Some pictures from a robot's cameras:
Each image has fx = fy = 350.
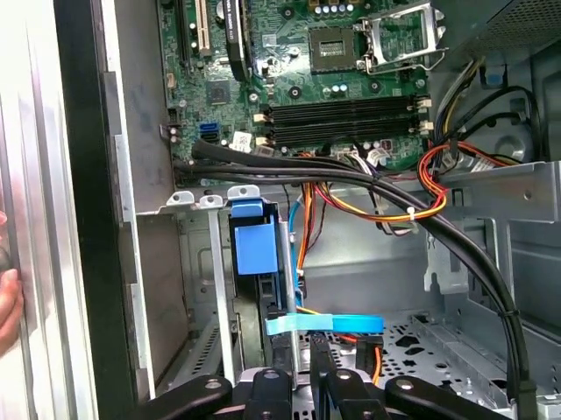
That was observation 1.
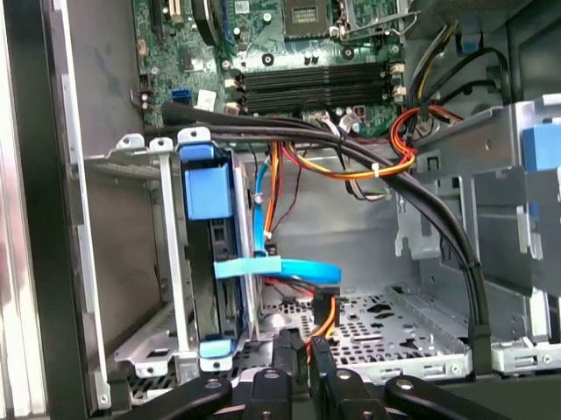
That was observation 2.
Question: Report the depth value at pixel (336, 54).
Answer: 32.1 centimeters

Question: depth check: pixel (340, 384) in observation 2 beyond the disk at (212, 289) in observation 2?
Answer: no

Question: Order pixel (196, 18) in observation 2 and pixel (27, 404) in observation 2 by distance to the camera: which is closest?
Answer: pixel (196, 18) in observation 2

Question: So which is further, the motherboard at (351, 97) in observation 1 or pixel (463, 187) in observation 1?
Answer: the motherboard at (351, 97) in observation 1

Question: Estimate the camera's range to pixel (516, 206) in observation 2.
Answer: 18.5 centimeters

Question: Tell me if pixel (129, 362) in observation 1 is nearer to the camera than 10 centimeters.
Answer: no

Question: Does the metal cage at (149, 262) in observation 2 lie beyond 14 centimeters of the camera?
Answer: yes

